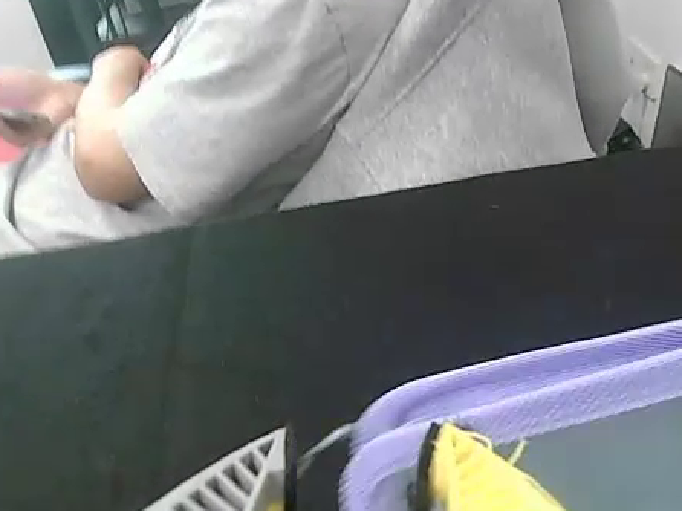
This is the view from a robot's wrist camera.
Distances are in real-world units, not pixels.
What is the distance between point x=5, y=32 and point x=81, y=288, measured point to point? Roughly is fine.
roughly 2.07 meters
Find the distance between point x=294, y=55 and the camera. Roughly is fine.
Estimated at 0.53 meters.
What's the z-distance of point x=187, y=447 from the camera? Roughly is fine.
The camera is 0.32 meters from point x=187, y=447.
When you look at this photo, can you tell me which of the two, point x=81, y=288 or point x=5, y=32, is positioned farther away from the camera that took it?
Point x=5, y=32, by depth.
For this image, determine the depth of point x=188, y=432. Roughly is fine.
Maybe 0.32 meters.
Guess how far point x=451, y=352 is from the lens. Roughly is fine.
That's 0.33 meters.
Camera distance of point x=537, y=331? Roughly is fine.
It's about 0.33 meters away.
